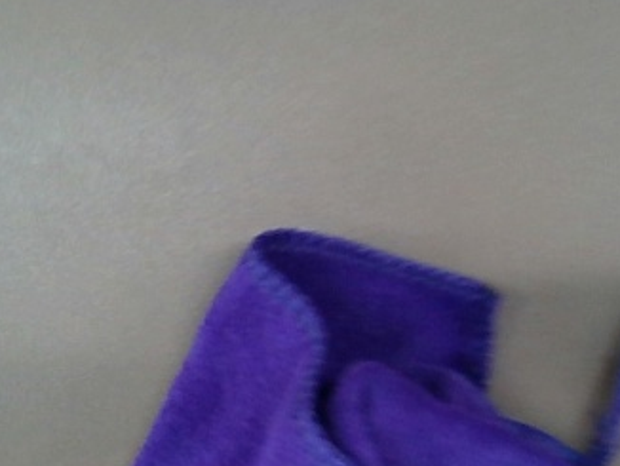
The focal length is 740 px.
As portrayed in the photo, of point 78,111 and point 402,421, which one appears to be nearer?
point 402,421

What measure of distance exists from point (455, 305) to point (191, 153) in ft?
0.276

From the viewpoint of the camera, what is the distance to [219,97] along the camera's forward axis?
0.685 ft

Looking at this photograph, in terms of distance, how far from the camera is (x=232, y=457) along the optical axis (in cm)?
18.9

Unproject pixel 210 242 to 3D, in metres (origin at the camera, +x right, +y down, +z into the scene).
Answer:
(-0.028, 0.003, 0.209)

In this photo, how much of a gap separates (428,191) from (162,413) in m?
0.096

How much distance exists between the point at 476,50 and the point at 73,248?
0.124 metres

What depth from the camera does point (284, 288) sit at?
0.597 ft

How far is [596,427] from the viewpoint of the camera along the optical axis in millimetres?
199

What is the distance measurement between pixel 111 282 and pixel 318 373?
3.05 inches

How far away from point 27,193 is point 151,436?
0.255ft

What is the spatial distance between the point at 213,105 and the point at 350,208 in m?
0.047

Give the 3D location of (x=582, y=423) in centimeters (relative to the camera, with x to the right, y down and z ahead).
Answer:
(7.7, 5.3, 19.9)

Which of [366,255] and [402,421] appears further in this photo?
[366,255]

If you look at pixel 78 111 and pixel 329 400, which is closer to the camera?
pixel 329 400

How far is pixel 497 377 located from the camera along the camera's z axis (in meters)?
0.202

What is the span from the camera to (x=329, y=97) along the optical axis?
206 mm

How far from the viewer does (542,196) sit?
20.0cm

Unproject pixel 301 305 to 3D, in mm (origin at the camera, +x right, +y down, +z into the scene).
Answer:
(-2, 18, 179)

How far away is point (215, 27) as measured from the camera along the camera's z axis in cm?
20.9

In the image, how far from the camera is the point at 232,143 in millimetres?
209
